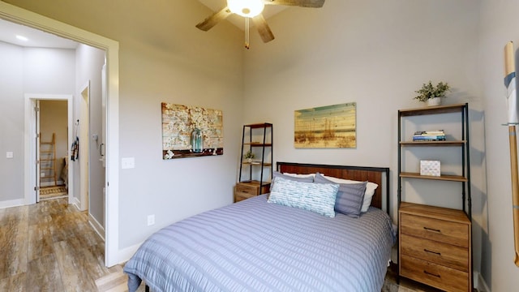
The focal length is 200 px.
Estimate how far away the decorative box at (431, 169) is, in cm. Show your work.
Edges: (419, 168), (440, 168)
Physical span: about 20.4 cm
Span in the image = 440 - 419 = 21 px
Distance from the camera = focal length * physical span / span in the image = 200 * 20.4 / 21 = 194.3 cm
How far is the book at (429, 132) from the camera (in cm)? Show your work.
Edges: (414, 132), (444, 132)
Physical span: about 30.0 cm
Span in the image = 444 - 414 = 30 px
Distance from the camera = focal length * physical span / span in the image = 200 * 30.0 / 30 = 200.0 cm
